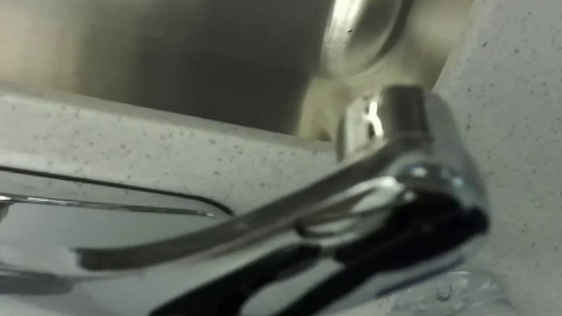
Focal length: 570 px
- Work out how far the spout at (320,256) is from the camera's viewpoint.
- 10.2 cm
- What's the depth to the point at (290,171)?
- 26.2 cm
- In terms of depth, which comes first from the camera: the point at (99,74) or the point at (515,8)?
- the point at (515,8)
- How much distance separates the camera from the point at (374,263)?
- 10.1 cm
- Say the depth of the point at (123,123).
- 24.4 cm
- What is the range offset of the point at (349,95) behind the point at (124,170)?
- 8.9 cm
